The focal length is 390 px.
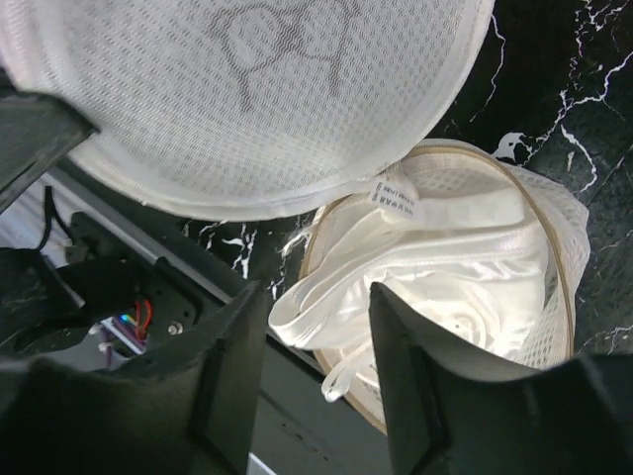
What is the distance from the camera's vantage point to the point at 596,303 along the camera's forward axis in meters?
0.236

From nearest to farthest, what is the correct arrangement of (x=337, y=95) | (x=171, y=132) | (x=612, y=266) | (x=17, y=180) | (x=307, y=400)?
(x=17, y=180) → (x=171, y=132) → (x=337, y=95) → (x=612, y=266) → (x=307, y=400)

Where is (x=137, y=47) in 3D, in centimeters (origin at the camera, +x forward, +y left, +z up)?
(11.3, 5.4, 5.7)

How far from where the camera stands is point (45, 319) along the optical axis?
0.302m

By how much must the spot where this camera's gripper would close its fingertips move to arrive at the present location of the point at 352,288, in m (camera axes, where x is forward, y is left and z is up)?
(0.067, -0.020, -0.007)

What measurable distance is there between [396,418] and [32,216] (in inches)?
21.51

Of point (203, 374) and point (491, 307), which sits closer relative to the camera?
point (203, 374)

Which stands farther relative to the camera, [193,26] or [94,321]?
[94,321]

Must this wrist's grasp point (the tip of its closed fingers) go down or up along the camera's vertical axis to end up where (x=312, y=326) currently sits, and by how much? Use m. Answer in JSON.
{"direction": "down", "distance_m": 0.027}

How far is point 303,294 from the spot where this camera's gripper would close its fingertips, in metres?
0.065

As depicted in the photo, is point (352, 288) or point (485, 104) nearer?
point (352, 288)

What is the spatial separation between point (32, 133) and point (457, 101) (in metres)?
0.230

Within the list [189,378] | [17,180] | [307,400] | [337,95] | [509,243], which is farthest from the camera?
[307,400]

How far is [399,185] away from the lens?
0.194m

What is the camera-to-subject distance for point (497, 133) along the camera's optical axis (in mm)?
243

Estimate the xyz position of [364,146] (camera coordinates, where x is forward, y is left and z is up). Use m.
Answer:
(0.176, -0.020, 0.043)

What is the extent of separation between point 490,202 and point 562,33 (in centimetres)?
11.4

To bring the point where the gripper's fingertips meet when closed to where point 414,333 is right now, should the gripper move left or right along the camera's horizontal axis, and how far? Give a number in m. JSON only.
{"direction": "right", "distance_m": 0.025}

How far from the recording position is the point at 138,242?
408 mm

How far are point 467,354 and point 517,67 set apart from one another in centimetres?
21.8

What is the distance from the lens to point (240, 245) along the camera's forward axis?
1.145 ft

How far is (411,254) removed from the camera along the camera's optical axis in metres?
0.202

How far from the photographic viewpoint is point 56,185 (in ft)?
1.477

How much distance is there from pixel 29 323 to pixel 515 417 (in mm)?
351

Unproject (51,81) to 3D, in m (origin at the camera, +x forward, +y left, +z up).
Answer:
(0.104, 0.073, 0.044)

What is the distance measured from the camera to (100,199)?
0.431m

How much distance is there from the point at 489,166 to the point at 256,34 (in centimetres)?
13.0
